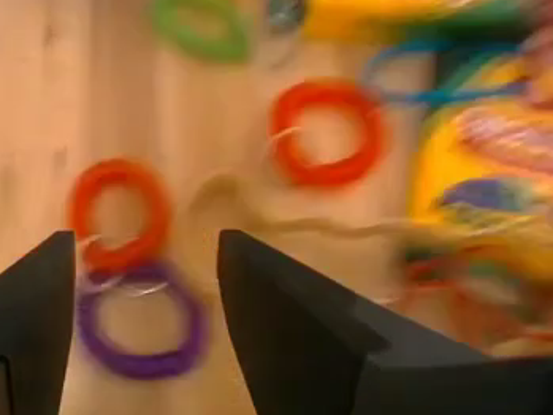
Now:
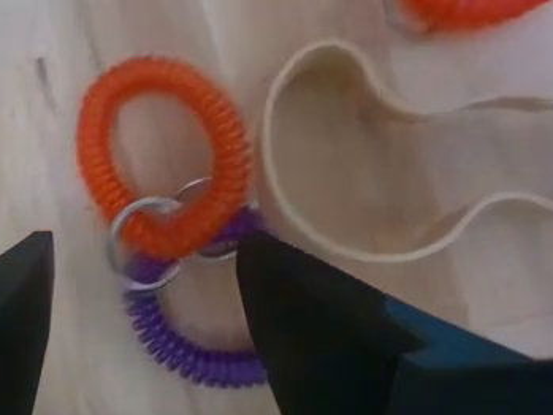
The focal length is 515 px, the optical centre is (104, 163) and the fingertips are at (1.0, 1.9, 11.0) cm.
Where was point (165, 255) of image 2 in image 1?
[109, 274]
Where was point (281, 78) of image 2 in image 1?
[199, 186]
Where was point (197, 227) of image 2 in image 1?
[132, 258]
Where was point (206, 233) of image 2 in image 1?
[137, 262]
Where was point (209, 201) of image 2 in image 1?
[142, 246]
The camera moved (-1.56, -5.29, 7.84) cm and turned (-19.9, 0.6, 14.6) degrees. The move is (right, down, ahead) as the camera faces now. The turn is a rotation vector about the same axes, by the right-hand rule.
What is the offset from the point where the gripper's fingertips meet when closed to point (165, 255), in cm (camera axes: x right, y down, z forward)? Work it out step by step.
Match in image 1: (109, 274)
Lens distortion: small
Corrected for the turn = (109, 274) rotated by (19.9, -0.6, -14.6) degrees = (108, 91)
Shift in y = 91 − 255 = -164 px
Pixels from centre = 91 − 163 = -72 px
Depth = (focal length × move down − pixels from centre × move ahead) / shift = (515 × (-5.29) − (-72) × 7.84) / (-164) = (-2724.35 − (-564.48)) / (-164) = -2159.87 / (-164) = 13.2 cm
Right of the camera = (x − centre x) × depth / focal length = (165 − 104) × 13.2 / 515 = 1.6 cm
Down from the camera = (y − centre y) × depth / focal length = (255 − 163) × 13.2 / 515 = 2.4 cm
From the fingertips = (right, down, depth) − fingertips = (1.6, 2.4, 13.2) − (1.0, 1.9, 11.0) = (0.6, 0.5, 2.2) cm
Would the fingertips close on that exact spot? no
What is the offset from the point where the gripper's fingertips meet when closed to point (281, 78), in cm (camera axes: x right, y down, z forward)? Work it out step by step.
Match in image 1: (199, 186)
Lens distortion: small
Corrected for the turn = (199, 186) rotated by (19.9, -0.6, -14.6) degrees = (178, -22)
Shift in x = 178 − 281 = -103 px
Pixels from centre = 178 − 104 = 74 px
Depth = (focal length × move right − pixels from centre × move ahead) / shift = (515 × (-1.56) − 74 × 7.84) / (-103) = (-803.4 − 580.16) / (-103) = -1383.56 / (-103) = 13.4 cm
Right of the camera = (x − centre x) × depth / focal length = (281 − 104) × 13.4 / 515 = 4.6 cm
Down from the camera = (y − centre y) × depth / focal length = (78 − 163) × 13.4 / 515 = -2.2 cm
From the fingertips = (right, down, depth) − fingertips = (4.6, -2.2, 13.4) − (1.0, 1.9, 11.0) = (3.6, -4.1, 2.4) cm
Would the fingertips close on that exact spot? no
